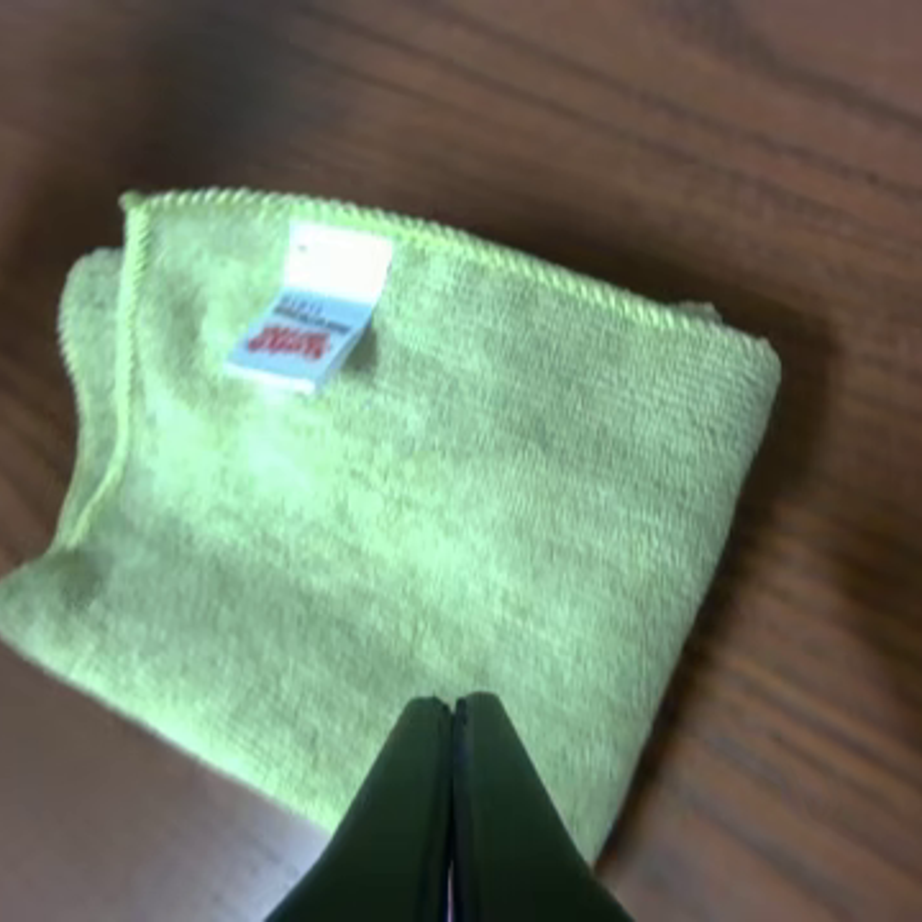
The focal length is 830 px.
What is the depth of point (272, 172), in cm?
24.9
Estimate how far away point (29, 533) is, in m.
0.248
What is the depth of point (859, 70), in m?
0.193
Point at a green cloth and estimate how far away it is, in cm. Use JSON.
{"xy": [434, 528], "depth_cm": 16.8}
